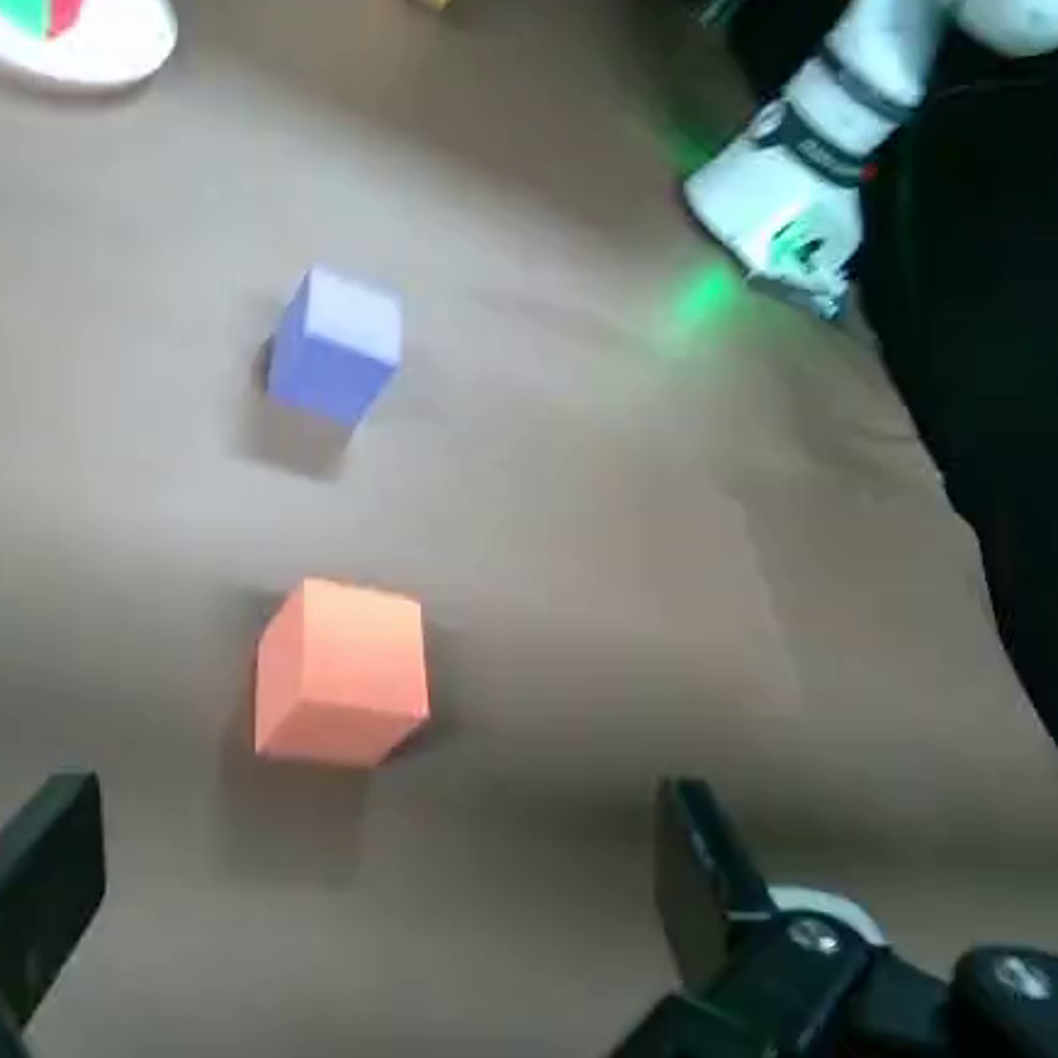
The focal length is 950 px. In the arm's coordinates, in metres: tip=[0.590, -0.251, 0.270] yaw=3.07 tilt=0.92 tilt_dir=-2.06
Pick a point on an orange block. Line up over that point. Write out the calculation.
Orange block: pixel (341, 655)
Going straight down, the gripper lands at: (75, 1037)
Gap right in the picture ≈ 0.070 m
Gap up in the picture ≈ 0.148 m
Picture right, in the arm's axes = (cos(yaw), sin(yaw)) = (cos(3.07), sin(3.07)) = (-0.997, 0.072)
Picture up, in the arm's axes = (-sin(yaw), cos(yaw)) = (-0.072, -0.997)
Move = gap right · picture right + gap up · picture up = 0.070 · (-0.997, 0.072) + 0.148 · (-0.072, -0.997) = (-0.080, -0.143) m
Goal = tip + move = (0.590, -0.251) + (-0.080, -0.143) = (0.510, -0.394) m
Distance to move = √((-0.080)² + (-0.143)²) = 0.164 m
Lined up before the move (within 0.02 m)? 0.164 ≥ 0.02, so no
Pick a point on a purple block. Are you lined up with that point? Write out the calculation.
Purple block: pixel (336, 358)
Going straight down, the gripper lands at: (75, 1037)
Gap right in the picture ≈ 0.056 m
Gap up in the picture ≈ 0.343 m
Picture right, in the arm's axes = (cos(yaw), sin(yaw)) = (cos(3.07), sin(3.07)) = (-0.997, 0.072)
Picture up, in the arm's axes = (-sin(yaw), cos(yaw)) = (-0.072, -0.997)
Move = gap right · picture right + gap up · picture up = 0.056 · (-0.997, 0.072) + 0.343 · (-0.072, -0.997) = (-0.081, -0.338) m
Goal = tip + move = (0.590, -0.251) + (-0.081, -0.338) = (0.509, -0.589) m
Distance to move = √((-0.081)² + (-0.338)²) = 0.348 m
Lined up (within 0.02 m)? 0.348 ≥ 0.02, so no
